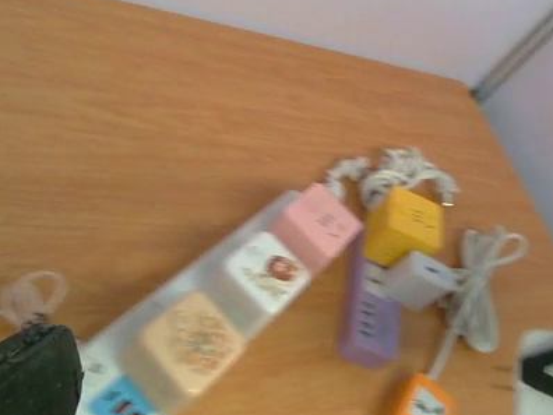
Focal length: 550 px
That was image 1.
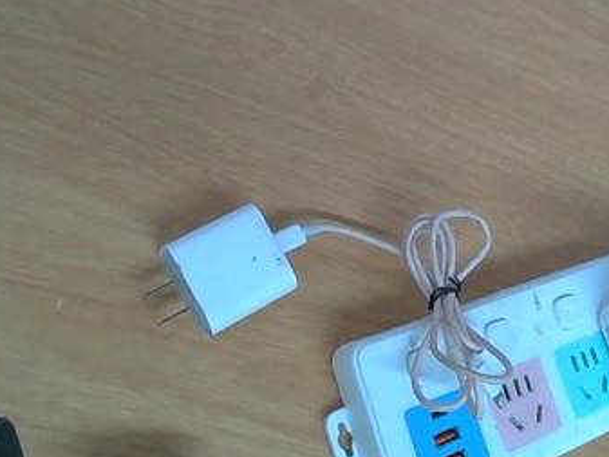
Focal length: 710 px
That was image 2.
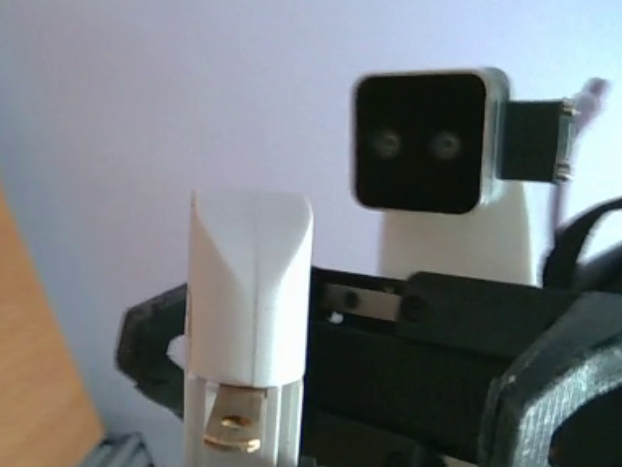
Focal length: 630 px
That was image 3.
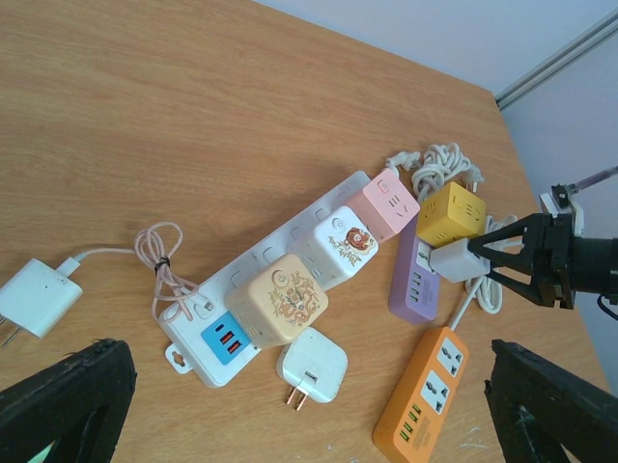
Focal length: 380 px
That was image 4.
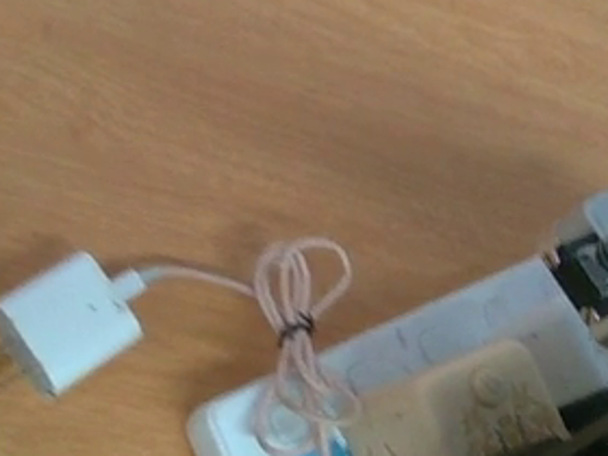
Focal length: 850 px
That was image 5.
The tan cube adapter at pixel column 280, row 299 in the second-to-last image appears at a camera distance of 29cm.
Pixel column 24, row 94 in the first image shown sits 52cm from the camera.
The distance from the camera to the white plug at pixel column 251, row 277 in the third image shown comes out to 8cm.
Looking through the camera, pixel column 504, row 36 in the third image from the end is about 66cm away.
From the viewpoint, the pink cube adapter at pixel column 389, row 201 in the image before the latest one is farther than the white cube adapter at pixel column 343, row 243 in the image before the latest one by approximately 5cm.
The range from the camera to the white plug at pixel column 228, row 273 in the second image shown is 29cm.
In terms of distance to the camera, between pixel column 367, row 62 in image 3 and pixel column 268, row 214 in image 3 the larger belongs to pixel column 367, row 62 in image 3.
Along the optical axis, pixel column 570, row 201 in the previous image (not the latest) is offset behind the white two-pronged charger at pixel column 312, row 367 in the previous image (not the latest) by 6cm.
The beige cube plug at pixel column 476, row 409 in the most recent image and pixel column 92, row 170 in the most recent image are 19cm apart.
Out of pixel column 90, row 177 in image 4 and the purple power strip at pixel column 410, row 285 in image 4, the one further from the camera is the purple power strip at pixel column 410, row 285 in image 4.
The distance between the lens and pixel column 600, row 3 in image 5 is 60cm.
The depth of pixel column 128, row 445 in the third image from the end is 71cm.
